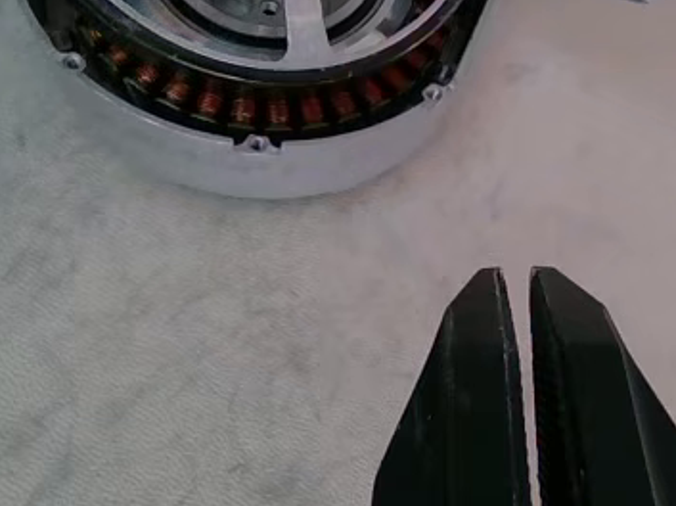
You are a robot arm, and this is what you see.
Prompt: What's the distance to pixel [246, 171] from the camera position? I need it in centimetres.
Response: Somewhere near 14.3 centimetres.

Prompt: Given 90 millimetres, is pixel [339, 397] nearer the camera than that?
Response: no

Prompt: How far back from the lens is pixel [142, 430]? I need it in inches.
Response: Maybe 5.6 inches.

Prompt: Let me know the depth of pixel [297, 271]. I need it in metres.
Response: Somewhere near 0.157 metres.

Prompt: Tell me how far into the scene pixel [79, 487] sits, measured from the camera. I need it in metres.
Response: 0.139 metres.

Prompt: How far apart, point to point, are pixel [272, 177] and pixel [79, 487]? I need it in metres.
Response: It comes to 0.063 metres.

